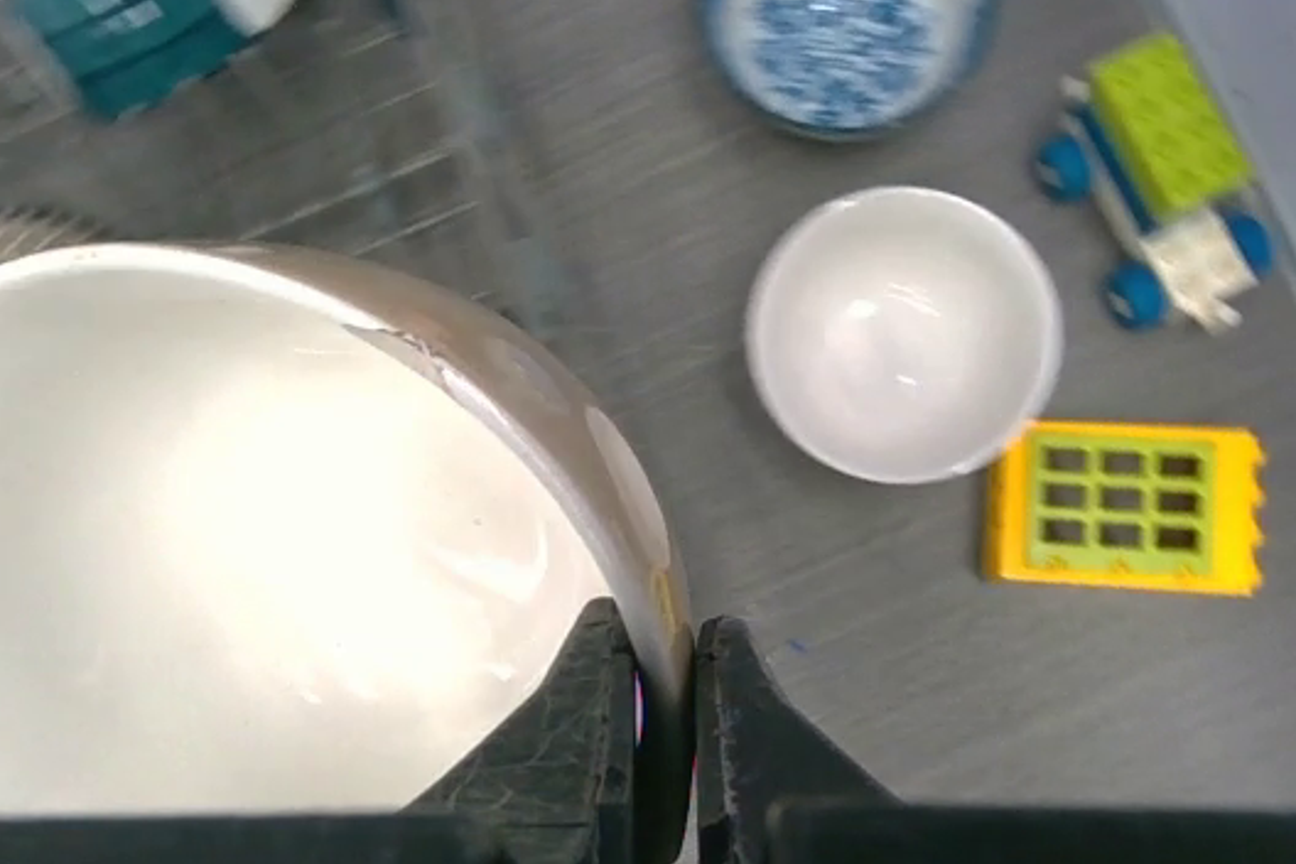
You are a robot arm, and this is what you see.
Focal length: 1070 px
What's the as-the-crow-flies distance from the white bowl at pixel (x=904, y=310) to the blue-and-white bowl at pixel (x=848, y=11) in centimetres? 14.8
I'm curious how wide the white bowl at pixel (x=904, y=310) is. Give it in centimetres. 11.8
